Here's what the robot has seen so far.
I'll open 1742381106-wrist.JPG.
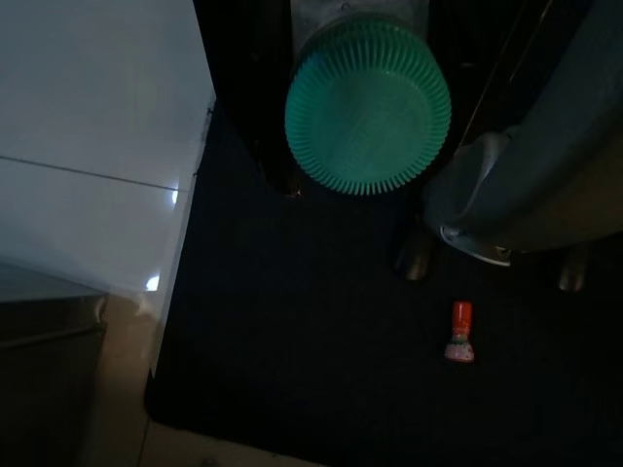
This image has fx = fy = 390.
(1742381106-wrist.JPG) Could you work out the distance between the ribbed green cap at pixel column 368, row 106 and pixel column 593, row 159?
116 millimeters
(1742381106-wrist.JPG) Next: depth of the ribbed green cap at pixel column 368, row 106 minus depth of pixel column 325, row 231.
-533 millimeters
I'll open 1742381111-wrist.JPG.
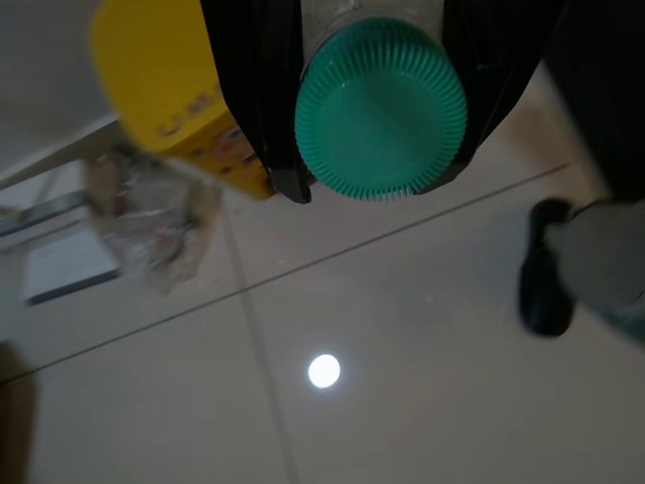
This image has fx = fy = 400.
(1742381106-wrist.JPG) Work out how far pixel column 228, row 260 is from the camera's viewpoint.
603 millimeters
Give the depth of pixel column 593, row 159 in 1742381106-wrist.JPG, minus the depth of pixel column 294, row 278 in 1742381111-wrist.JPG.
-477 millimeters
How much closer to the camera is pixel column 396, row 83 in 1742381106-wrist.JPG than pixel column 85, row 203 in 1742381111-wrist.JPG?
597 millimeters
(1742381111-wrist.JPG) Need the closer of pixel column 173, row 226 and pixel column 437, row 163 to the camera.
Pixel column 437, row 163
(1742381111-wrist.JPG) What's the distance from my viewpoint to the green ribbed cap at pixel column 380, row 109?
66 millimeters
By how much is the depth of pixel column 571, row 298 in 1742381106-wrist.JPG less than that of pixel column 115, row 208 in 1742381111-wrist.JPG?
99 millimeters
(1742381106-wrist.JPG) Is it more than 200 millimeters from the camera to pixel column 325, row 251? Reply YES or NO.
YES
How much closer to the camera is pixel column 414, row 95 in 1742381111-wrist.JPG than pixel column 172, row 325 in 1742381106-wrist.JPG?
546 millimeters
